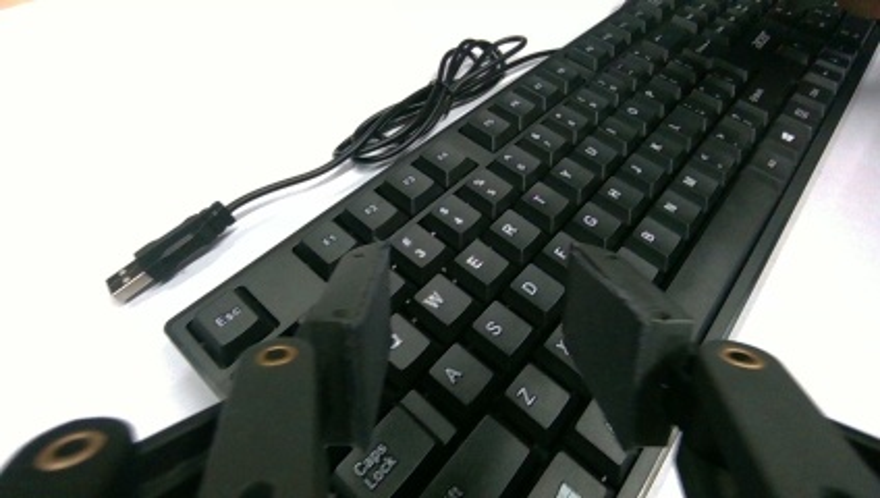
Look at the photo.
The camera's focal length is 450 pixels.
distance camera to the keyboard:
19 cm
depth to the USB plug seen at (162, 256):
15 cm
